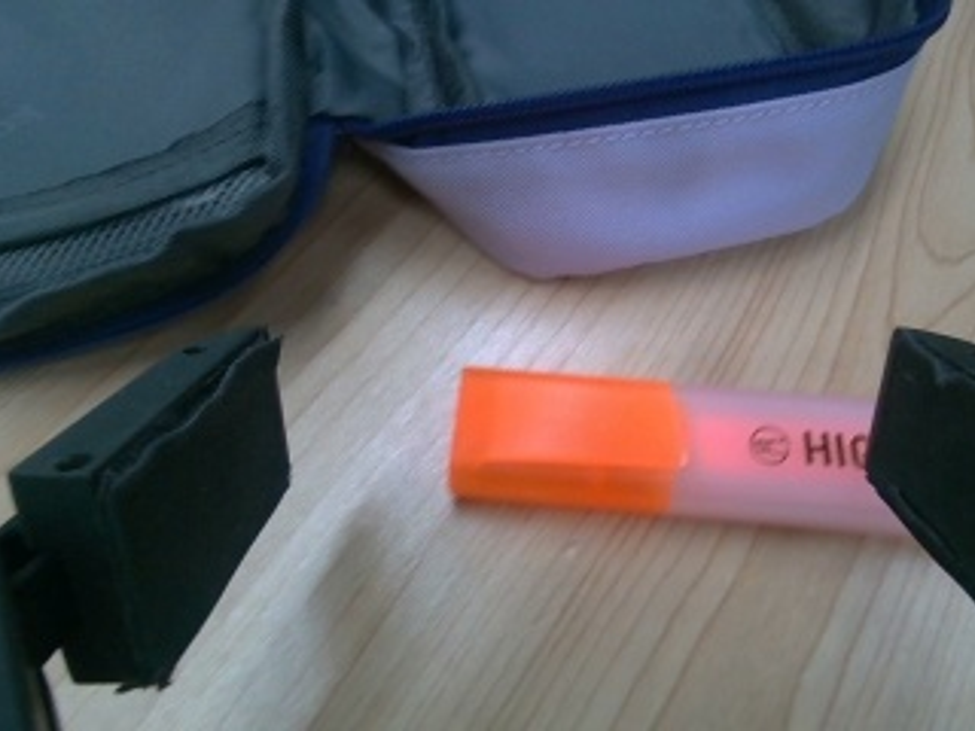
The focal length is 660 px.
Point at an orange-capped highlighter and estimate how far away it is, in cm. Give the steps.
Pixel: (595, 443)
Opposite edges: (676, 513), (686, 388)
Size in the image = √((686 - 676)² + (513 - 388)²) = 125 px
True size ≈ 2.3 cm
Distance from the camera = focal length · true size / size in the image = 660 · 2.3 / 125 = 12.1 cm
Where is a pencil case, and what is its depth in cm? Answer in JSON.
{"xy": [623, 132], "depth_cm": 12.4}
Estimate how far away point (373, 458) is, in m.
0.128
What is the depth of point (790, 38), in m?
0.170
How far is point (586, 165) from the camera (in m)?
0.127
